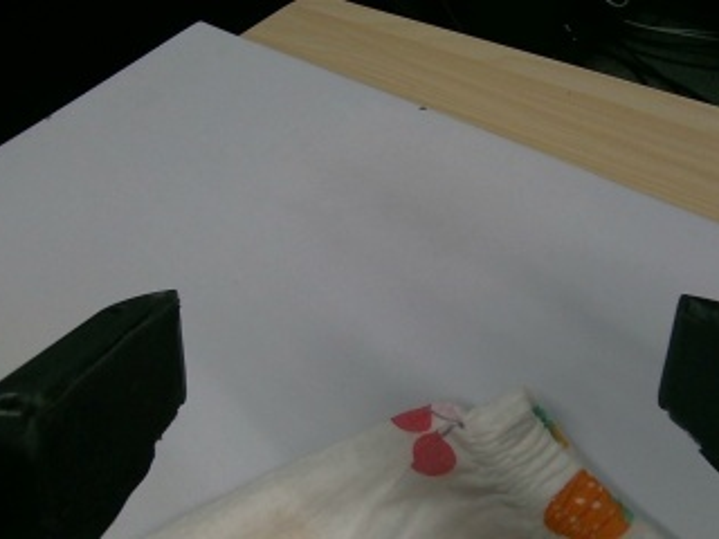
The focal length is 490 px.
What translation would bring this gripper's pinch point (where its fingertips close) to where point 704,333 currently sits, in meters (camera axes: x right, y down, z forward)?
(0.043, 0.004, -0.036)

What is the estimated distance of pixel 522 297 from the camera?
177 millimetres

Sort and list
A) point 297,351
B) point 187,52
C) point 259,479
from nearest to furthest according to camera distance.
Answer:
1. point 259,479
2. point 297,351
3. point 187,52

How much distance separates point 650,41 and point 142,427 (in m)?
1.630

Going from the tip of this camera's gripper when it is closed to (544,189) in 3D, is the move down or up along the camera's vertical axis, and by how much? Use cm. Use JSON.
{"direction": "up", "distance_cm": 4.0}

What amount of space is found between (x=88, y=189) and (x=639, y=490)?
27.6cm

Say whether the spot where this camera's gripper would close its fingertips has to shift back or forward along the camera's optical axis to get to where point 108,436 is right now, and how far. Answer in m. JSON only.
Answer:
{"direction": "back", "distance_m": 0.048}

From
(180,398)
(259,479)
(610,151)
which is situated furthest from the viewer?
(610,151)

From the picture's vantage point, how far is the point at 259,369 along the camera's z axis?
17.9 centimetres

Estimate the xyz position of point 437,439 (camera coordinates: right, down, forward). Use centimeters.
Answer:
(2.2, 4.9, 14.0)

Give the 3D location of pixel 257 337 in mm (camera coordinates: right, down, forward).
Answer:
(-39, 26, 187)

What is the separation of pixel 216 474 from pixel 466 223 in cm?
13.2

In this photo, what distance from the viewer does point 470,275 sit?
18.6 cm

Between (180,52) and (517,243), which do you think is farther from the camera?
(180,52)

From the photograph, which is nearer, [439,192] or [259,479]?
[259,479]

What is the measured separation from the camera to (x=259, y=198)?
23.4 cm

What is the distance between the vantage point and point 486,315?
17.5 centimetres

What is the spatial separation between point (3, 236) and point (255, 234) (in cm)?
13.7

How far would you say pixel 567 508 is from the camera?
0.409 ft

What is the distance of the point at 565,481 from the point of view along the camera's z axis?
0.128 metres

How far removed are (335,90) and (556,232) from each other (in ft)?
0.493

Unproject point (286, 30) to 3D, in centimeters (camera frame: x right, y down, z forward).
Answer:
(-5.5, -18.2, 37.1)

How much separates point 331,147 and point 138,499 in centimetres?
17.2

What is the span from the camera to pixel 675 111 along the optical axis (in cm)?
25.0

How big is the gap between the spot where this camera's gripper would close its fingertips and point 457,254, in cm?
8.6

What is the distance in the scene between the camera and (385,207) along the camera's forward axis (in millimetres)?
215
